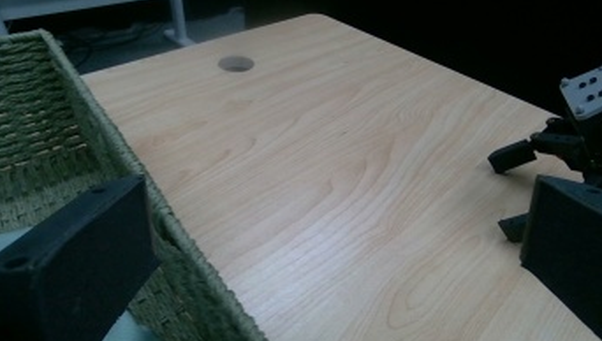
how far away is the point at (374, 92) from the camera in this shot
Measure in cm.

approx. 50.3 centimetres

From where the camera is, is the point at (384, 88) the more distant one compared to the point at (430, 301)? Return a boolean.

true

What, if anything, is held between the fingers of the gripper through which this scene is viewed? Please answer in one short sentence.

The gripper is not holding anything between its fingers.

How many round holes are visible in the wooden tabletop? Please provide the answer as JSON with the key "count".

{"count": 1}

Camera distance of the spot at (13, 132)? Measure in cm.

approx. 31.9 centimetres

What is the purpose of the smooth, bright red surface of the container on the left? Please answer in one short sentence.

The container on the left does not have a smooth, bright red surface; it is woven and greenish.

Which is the far one, the point at (372, 190) or the point at (419, 294)?

the point at (372, 190)

